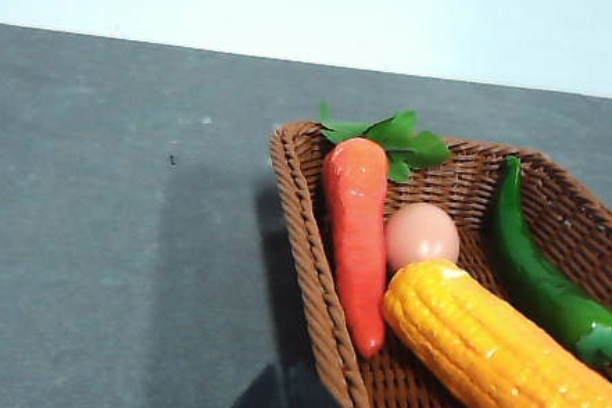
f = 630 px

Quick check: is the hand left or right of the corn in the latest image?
left

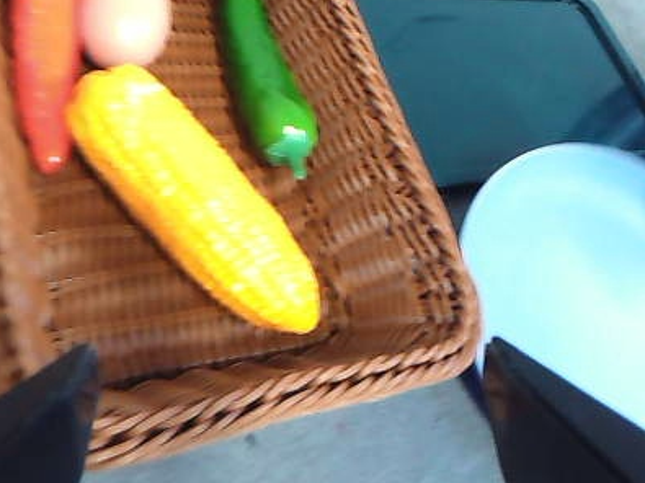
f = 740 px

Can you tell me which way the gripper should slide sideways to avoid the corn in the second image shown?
right

